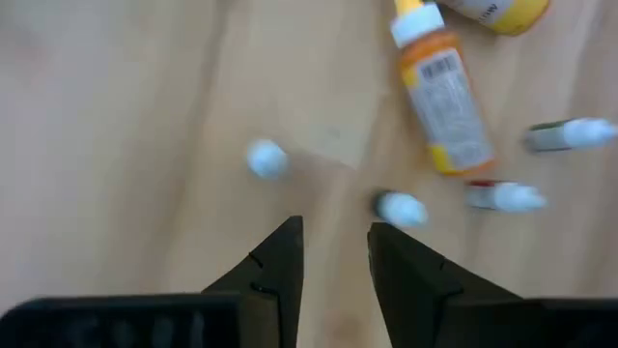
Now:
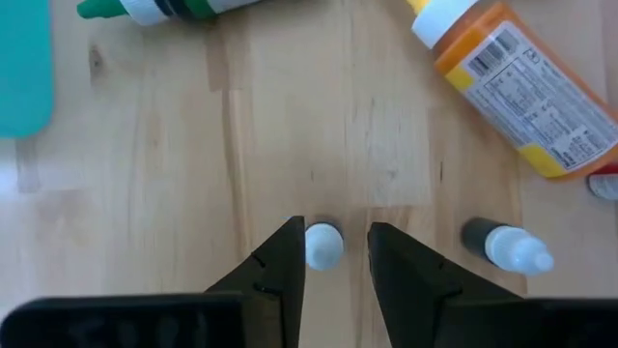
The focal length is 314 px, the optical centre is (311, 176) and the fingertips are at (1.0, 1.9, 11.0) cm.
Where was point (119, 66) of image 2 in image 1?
out of view
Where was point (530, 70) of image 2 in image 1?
[457, 89]
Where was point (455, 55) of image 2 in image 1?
[413, 59]
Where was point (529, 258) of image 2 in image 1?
[412, 216]
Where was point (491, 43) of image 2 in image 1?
[441, 61]
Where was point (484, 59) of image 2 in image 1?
[432, 70]
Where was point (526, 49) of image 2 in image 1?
[459, 74]
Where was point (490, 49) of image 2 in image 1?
[438, 65]
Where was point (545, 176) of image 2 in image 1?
[440, 171]
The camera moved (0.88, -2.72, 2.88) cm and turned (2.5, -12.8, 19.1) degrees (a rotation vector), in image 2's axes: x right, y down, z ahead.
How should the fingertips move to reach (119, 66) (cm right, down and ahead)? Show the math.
Same point in image 1: out of view, so can't triangulate
Depth ≈ 16.5 cm
Right of the camera ≈ -10.2 cm
Down from the camera ≈ -5.9 cm
Offset = (right, down, depth) − fingertips = (-10.2, -5.9, 16.5) − (1.0, 1.9, 11.0) = (-11.2, -7.8, 5.5) cm
Between the fingers? no
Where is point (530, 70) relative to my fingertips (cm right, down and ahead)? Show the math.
Same point in image 1: (457, 89)
Lens distortion: small
With the camera's turn undone = (457, 89) rotated by (-2.5, 12.8, -19.1) degrees = (508, 33)
Parallax in y = 33 − 70 = -37 px
Pixels from centre = 33 − 176 = -143 px
Depth = (focal length × move down − pixels from centre × move ahead) / parallax = (314 × (-2.72) − (-143) × 2.88) / (-37) = (-854.08 − (-411.84)) / (-37) = -442.24 / (-37) = 12.0 cm
Right of the camera = (x − centre x) × depth / focal length = (530 − 311) × 12.0 / 314 = 8.4 cm
Down from the camera = (y − centre y) × depth / focal length = (70 − 176) × 12.0 / 314 = -4.1 cm
Offset = (right, down, depth) − fingertips = (8.4, -4.1, 12.0) − (1.0, 1.9, 11.0) = (7.4, -6.0, 1.0) cm
Between the fingers? no
